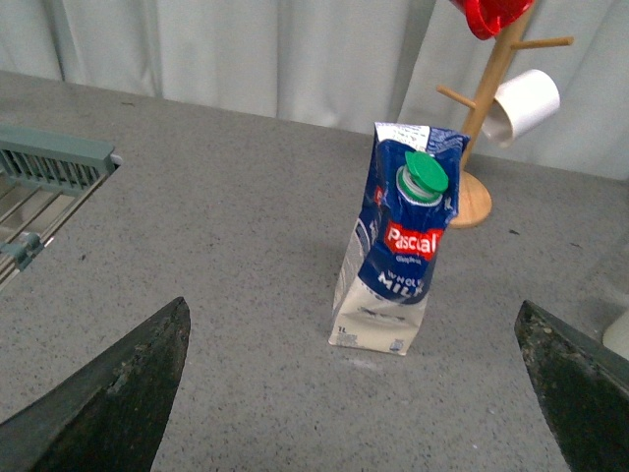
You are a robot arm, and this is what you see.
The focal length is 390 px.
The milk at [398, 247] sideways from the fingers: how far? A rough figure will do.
right 4 centimeters
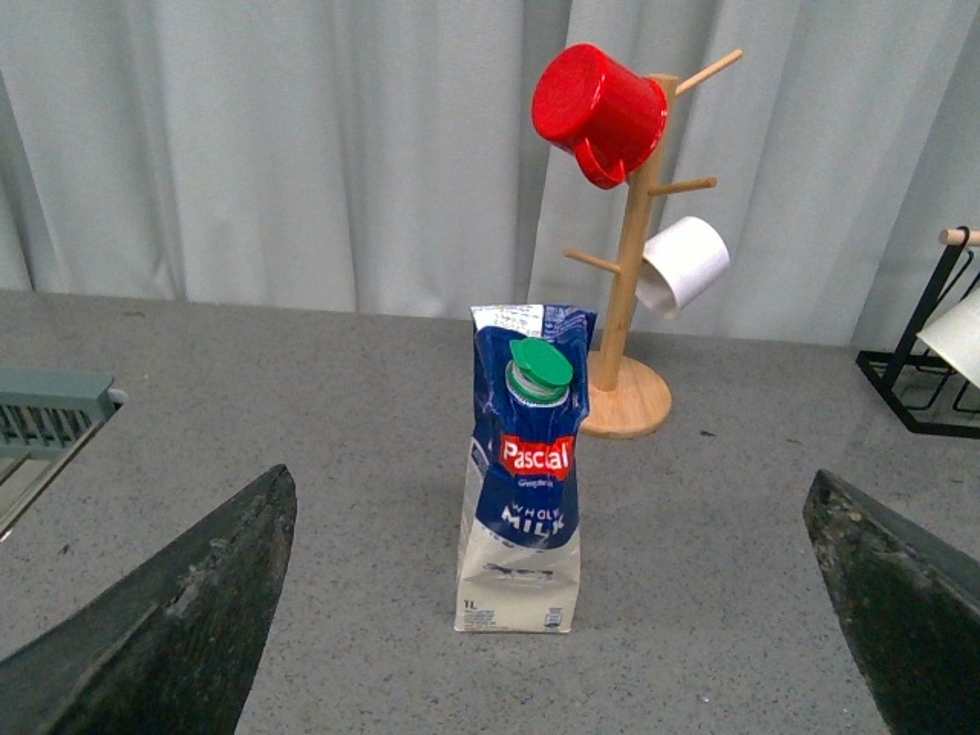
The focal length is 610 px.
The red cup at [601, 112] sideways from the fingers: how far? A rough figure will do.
right 6 centimeters
